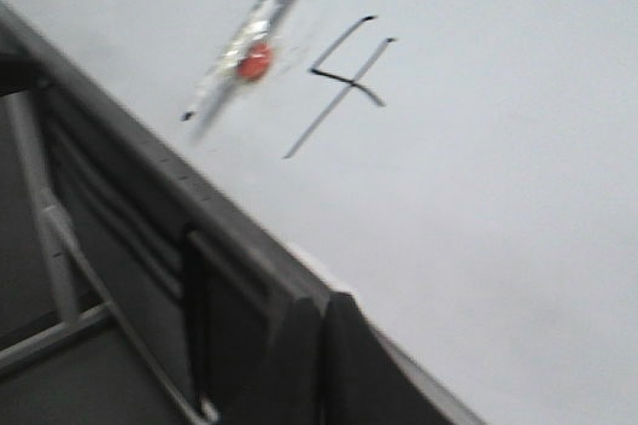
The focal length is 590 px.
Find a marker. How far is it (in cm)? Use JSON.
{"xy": [249, 44], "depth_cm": 41.8}
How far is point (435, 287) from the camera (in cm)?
29.6
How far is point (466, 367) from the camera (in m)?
0.274
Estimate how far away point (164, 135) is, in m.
0.457
